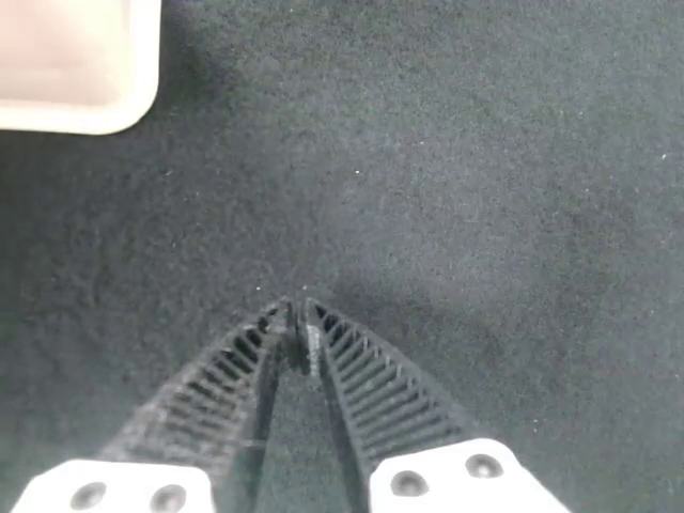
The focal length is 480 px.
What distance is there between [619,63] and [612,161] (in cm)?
4.0

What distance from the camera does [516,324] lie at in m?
0.17

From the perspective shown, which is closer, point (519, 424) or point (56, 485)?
point (56, 485)

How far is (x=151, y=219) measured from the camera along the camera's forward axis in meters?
0.15

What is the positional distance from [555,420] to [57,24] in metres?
0.18

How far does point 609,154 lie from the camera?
0.593ft

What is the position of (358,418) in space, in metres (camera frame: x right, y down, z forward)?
(0.004, 0.032, 0.092)

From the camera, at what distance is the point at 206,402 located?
0.305ft

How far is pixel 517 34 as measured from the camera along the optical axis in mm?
182

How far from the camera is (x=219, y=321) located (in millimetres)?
153

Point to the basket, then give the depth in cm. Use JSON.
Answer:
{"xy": [75, 64], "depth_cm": 12.7}

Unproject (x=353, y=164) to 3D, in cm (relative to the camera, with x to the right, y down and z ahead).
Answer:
(0.6, -3.0, 16.6)

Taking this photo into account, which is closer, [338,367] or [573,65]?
[338,367]

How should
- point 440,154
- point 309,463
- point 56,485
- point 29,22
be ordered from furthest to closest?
point 440,154 → point 309,463 → point 29,22 → point 56,485

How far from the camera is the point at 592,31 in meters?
0.19

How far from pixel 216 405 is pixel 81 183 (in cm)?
9.7

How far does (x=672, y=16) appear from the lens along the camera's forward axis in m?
0.19

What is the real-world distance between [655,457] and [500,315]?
7.4 cm
